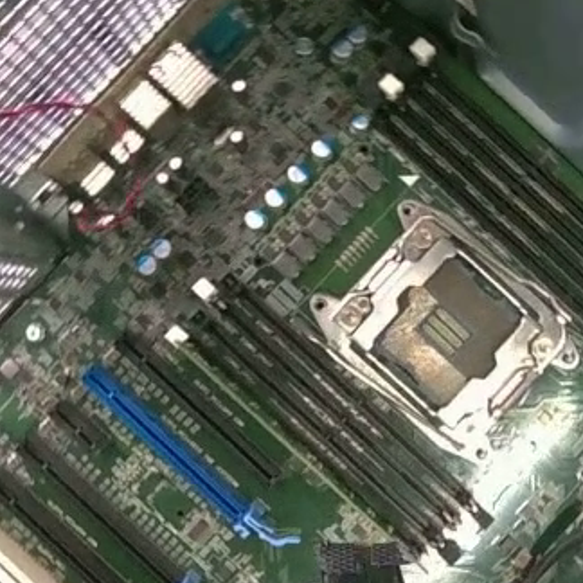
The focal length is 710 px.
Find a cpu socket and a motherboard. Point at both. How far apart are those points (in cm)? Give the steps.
Cpu socket: at (441, 328), depth: about 30.9 cm
Motherboard: at (353, 315), depth: about 30.5 cm
Offset in the image plane: about 3.9 cm
Depth offset = 30.9 - 30.5 = 0.4 cm
Total distance = sqrt(offset in the image plane^2 + depth offset^2) = sqrt(3.9^2 + 0.4^2) = 3.9 cm
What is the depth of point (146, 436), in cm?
30.0
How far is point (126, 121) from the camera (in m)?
0.30
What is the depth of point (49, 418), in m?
0.31
